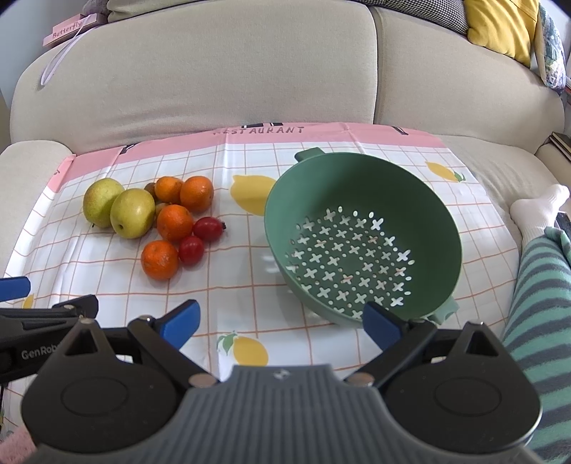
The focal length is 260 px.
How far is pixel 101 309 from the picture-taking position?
10.07 inches

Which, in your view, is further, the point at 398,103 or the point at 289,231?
the point at 398,103

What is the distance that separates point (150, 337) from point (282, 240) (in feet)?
0.725

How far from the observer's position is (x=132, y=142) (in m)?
0.509

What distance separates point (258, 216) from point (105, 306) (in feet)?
0.734

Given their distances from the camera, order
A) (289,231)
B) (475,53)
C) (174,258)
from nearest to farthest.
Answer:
(174,258), (289,231), (475,53)

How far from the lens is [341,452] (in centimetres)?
3.4

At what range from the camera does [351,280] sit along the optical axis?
297 millimetres

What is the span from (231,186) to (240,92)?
0.257 metres

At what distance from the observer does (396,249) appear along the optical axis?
320 millimetres

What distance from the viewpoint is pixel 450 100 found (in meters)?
0.519

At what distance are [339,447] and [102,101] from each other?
67.4 cm

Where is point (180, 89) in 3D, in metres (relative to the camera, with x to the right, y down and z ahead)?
(-0.211, -0.312, 0.464)

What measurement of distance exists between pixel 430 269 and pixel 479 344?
221 millimetres

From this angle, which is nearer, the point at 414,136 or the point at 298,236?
the point at 298,236

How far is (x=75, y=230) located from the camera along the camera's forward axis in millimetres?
327

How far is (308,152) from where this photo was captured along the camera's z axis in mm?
291

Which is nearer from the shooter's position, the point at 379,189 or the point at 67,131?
the point at 379,189

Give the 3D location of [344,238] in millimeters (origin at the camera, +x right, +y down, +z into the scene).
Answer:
(78, -1, 328)

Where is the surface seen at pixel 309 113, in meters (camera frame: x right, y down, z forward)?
(0.061, -0.272, 0.531)

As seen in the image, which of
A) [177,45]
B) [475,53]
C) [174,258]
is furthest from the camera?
[475,53]

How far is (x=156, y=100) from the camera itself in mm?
468

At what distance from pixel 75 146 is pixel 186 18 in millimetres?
407
